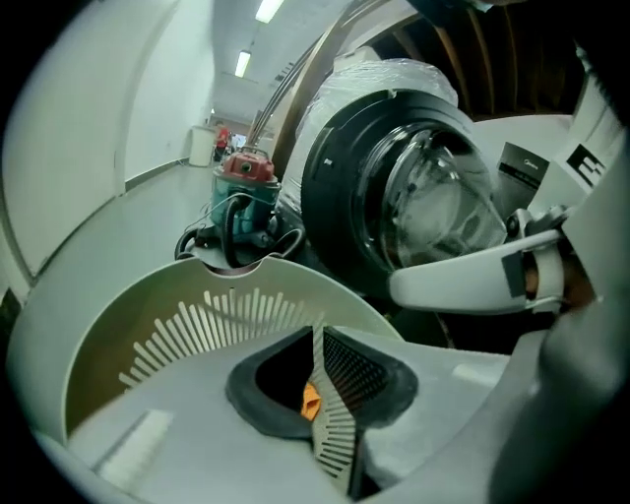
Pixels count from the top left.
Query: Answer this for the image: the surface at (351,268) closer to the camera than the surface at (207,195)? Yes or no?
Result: yes
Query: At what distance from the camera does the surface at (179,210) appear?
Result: 727 mm
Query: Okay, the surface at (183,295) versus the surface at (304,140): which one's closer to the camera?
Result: the surface at (183,295)
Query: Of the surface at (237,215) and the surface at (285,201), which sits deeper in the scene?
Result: the surface at (285,201)
